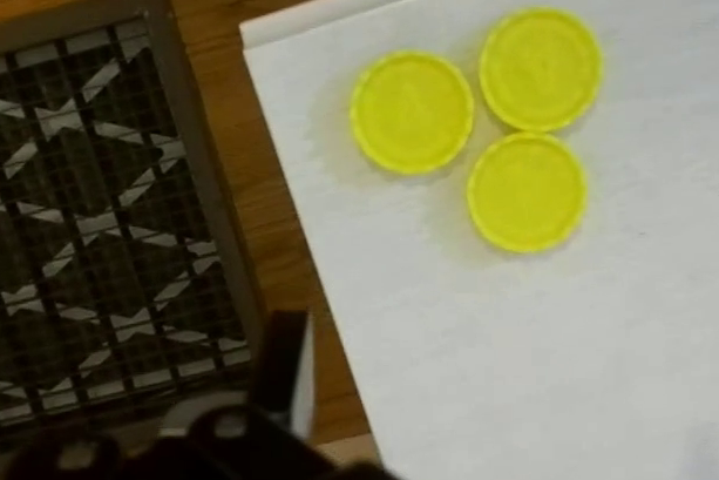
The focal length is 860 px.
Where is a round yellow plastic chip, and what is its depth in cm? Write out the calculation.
Location: (524, 191)
Opposite edges: (467, 193), (585, 193)
Span in the image = 585 - 467 = 118 px
Real span ≈ 3.1 cm
Distance = focal length * real span / span in the image = 860 * 3.1 / 118 = 22.6 cm
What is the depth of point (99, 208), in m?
0.910
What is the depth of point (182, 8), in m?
0.842
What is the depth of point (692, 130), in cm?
23.0
